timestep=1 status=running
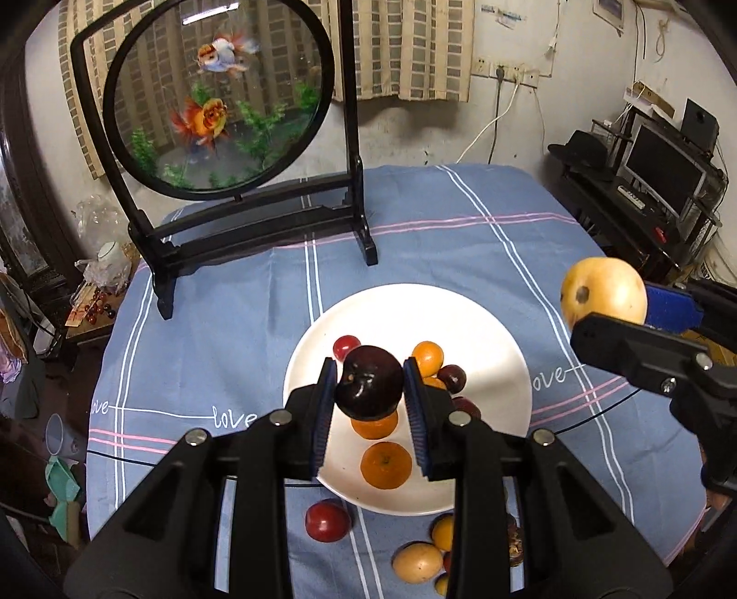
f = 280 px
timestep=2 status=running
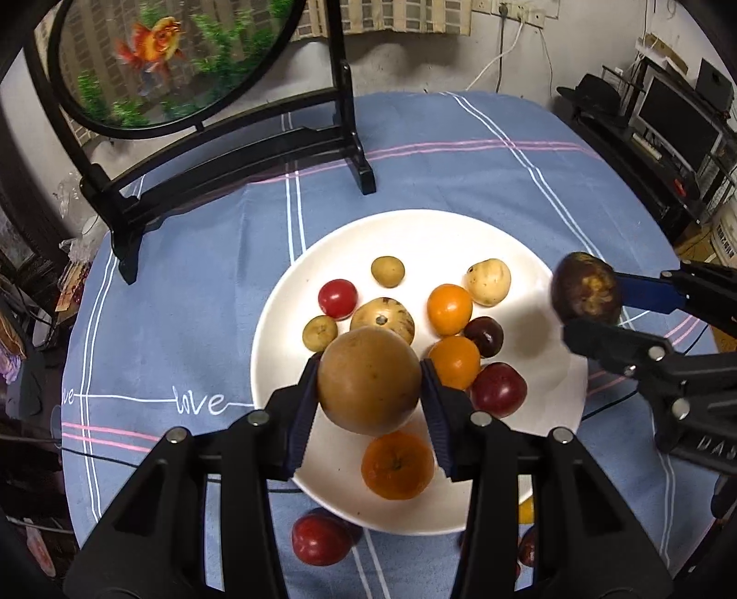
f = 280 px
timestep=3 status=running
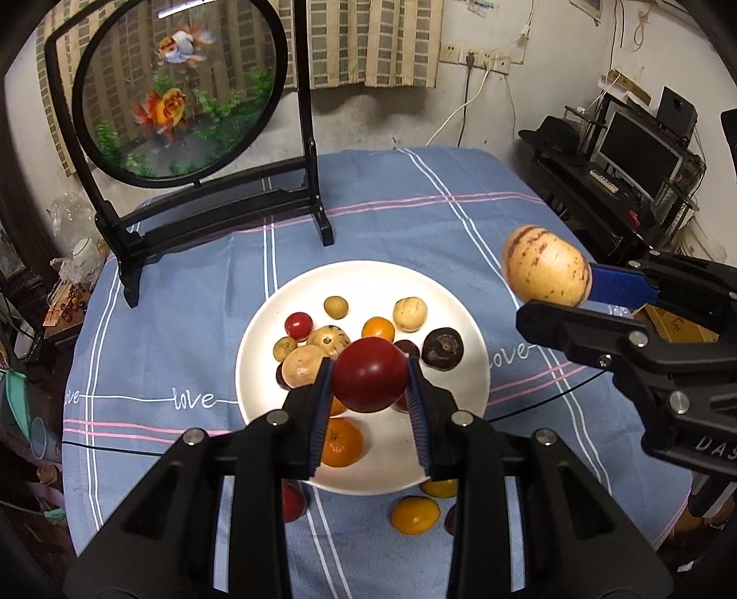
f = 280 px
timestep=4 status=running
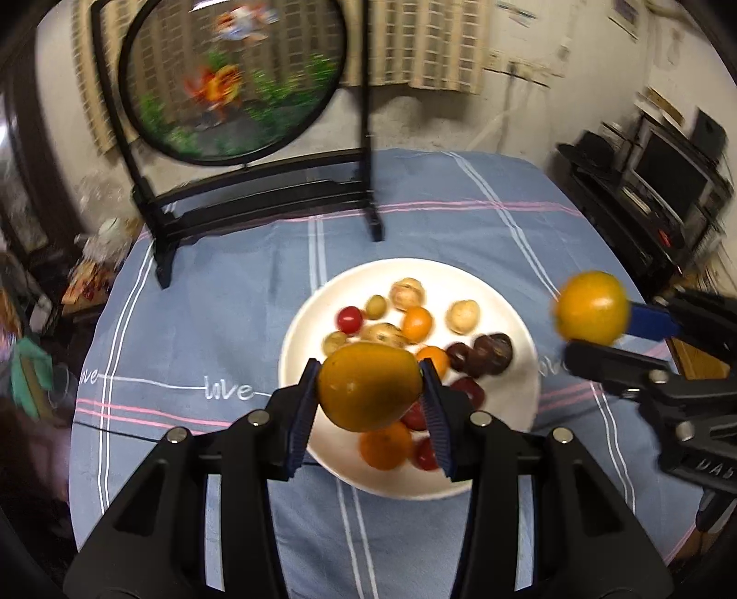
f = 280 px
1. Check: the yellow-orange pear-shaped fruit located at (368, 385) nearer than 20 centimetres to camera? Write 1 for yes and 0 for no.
1
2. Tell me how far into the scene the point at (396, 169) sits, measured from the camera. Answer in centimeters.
50.6 centimetres
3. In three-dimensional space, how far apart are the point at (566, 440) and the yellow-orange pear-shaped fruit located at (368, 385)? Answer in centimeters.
6.9 centimetres
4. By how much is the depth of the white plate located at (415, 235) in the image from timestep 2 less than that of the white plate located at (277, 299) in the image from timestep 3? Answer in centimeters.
6.1 centimetres
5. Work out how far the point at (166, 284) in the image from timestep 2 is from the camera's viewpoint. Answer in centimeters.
26.4 centimetres
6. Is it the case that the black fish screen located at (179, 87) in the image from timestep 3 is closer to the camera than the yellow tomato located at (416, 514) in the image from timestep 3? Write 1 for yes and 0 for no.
0
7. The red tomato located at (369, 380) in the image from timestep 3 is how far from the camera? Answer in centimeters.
10.0 centimetres
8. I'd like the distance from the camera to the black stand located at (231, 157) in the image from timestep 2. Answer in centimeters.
29.0 centimetres
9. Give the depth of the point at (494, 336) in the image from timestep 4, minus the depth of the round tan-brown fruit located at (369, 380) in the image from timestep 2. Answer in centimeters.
17.3 centimetres
